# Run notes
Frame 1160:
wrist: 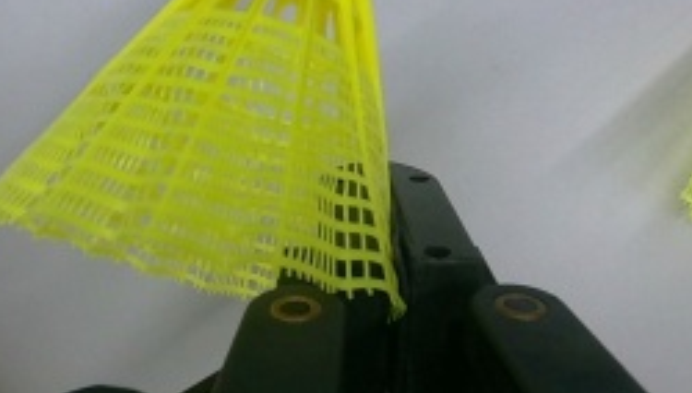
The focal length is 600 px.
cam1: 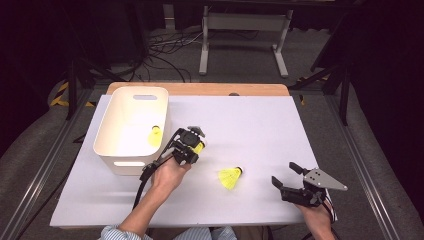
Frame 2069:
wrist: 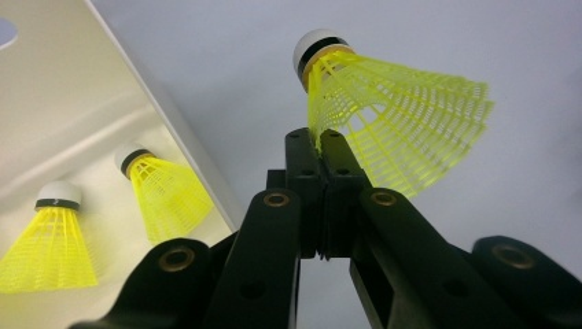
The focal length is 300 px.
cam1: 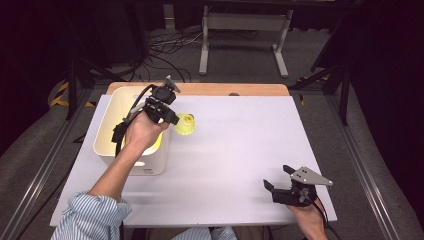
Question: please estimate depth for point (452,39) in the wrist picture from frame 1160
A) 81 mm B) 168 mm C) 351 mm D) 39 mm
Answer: B

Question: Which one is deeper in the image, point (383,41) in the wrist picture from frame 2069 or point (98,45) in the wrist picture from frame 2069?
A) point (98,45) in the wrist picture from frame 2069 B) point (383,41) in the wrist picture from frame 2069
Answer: B

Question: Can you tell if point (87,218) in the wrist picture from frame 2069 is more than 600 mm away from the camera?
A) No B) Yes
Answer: A

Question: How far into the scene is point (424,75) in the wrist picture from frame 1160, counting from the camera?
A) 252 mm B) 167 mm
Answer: B

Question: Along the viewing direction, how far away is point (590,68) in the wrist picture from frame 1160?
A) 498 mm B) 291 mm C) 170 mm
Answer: C

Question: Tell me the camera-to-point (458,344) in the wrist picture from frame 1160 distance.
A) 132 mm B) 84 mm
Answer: B

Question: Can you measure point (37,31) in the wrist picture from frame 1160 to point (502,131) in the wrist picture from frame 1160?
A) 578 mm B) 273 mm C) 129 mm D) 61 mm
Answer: C

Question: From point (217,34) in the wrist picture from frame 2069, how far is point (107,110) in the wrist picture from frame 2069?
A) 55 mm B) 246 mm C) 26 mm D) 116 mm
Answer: D

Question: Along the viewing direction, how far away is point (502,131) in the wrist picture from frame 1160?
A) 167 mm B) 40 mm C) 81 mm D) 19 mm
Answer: A

